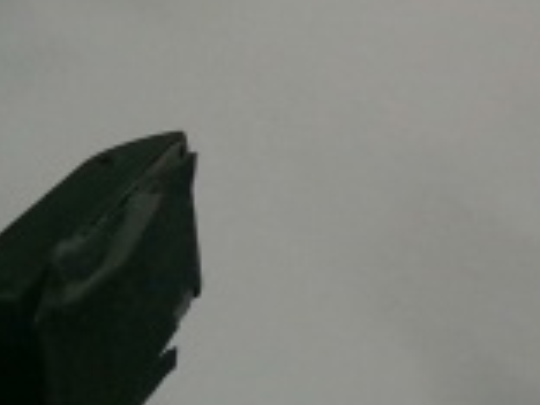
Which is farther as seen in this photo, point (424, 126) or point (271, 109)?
point (271, 109)

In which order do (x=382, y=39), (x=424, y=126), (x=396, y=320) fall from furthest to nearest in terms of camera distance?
(x=382, y=39), (x=424, y=126), (x=396, y=320)

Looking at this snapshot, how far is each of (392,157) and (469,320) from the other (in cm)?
5.9

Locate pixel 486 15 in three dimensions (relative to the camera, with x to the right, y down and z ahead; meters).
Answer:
(0.074, -0.064, 0.246)

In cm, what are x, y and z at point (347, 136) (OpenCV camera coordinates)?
(2.5, -2.1, 24.1)

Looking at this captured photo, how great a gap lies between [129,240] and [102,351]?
11 mm

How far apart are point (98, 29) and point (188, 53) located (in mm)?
48

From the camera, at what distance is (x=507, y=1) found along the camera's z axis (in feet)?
0.808

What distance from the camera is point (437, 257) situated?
20.7 centimetres

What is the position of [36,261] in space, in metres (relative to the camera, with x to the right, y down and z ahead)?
(-0.020, 0.005, 0.074)

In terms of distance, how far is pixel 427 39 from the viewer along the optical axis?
0.821 ft

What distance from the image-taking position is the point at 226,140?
259mm

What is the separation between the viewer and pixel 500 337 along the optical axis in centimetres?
18.9

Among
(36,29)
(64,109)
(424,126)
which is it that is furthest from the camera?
(36,29)

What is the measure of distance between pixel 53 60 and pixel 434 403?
0.206 m

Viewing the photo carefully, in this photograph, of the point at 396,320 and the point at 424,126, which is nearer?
the point at 396,320

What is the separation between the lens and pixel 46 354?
0.229ft

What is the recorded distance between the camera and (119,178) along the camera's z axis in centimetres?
8.9

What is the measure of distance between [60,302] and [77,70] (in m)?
0.248

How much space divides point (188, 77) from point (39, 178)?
0.060 meters

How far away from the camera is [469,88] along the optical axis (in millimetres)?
233

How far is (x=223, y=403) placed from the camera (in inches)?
8.26
